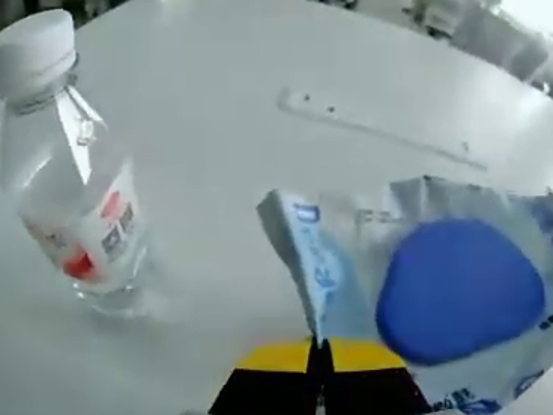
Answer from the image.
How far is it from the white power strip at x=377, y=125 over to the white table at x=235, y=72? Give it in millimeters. Around 202 millimeters, point to point.
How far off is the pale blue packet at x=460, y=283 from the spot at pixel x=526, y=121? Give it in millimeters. The distance is about 654 millimeters.
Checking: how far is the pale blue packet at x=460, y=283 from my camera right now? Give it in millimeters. Depth: 131 millimeters.
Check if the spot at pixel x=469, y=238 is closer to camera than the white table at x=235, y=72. Yep.
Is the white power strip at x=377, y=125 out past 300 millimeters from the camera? Yep.
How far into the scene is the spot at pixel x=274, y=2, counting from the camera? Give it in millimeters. The depth is 680 millimeters.
